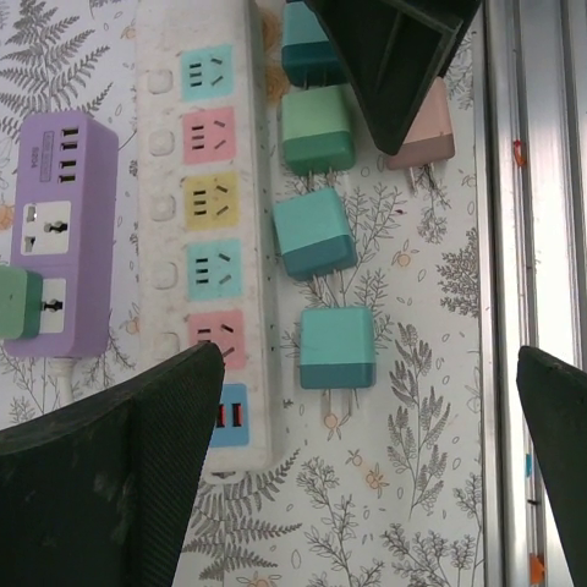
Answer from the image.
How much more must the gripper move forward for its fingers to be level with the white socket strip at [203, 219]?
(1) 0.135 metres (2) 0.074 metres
(1) 0.135 metres
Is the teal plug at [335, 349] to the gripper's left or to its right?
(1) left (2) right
(1) left
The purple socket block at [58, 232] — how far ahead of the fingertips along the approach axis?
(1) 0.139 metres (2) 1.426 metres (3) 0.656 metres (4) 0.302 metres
(1) 0.139 metres
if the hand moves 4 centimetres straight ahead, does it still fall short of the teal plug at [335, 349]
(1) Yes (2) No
(1) Yes
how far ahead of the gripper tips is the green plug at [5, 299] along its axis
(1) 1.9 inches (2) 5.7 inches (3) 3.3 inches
(3) 3.3 inches
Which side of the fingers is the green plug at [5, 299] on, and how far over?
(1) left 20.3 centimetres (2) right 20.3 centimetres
(1) left 20.3 centimetres
